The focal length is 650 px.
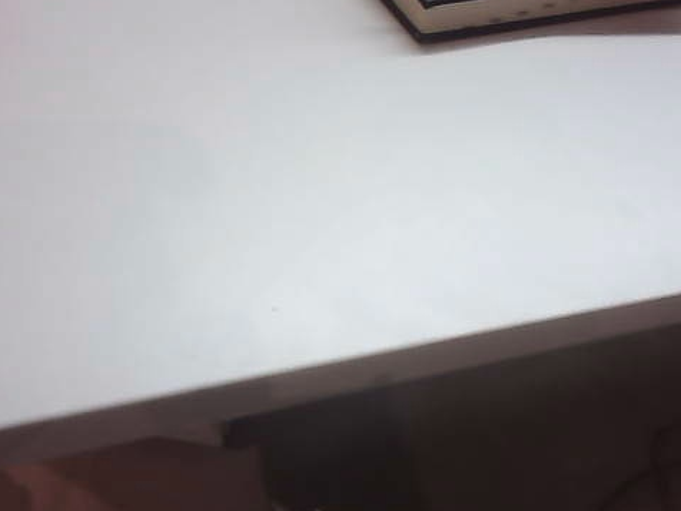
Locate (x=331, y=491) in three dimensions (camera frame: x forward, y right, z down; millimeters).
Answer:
(953, -14, 350)

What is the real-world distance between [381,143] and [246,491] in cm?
77.4

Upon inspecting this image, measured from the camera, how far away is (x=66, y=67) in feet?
1.008

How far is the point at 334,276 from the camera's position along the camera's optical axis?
0.795 ft

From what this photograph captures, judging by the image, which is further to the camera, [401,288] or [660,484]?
[660,484]

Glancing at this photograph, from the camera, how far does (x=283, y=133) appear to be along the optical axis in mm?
294

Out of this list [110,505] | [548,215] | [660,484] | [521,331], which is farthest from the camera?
[660,484]

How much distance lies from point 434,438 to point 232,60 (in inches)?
32.27

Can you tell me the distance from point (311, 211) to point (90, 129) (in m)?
0.098

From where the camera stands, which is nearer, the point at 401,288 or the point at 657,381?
the point at 401,288

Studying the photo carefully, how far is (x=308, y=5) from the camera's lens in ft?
1.202

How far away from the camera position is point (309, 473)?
3.176 feet

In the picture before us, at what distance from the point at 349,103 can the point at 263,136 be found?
4.8 centimetres

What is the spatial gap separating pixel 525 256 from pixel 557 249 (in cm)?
1.5

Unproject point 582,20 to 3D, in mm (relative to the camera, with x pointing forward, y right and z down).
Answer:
(392, 147, -142)

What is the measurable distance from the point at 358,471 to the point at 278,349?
2.671 ft

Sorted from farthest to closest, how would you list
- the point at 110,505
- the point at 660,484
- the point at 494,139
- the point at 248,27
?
the point at 660,484 → the point at 110,505 → the point at 248,27 → the point at 494,139

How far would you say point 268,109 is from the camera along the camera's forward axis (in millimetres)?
303

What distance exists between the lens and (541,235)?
26.8cm

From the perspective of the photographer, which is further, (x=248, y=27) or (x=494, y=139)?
(x=248, y=27)

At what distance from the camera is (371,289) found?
9.44 inches

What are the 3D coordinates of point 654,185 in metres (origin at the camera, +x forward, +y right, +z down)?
(0.297, 0.148, -0.033)

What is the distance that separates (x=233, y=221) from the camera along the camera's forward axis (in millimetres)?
256
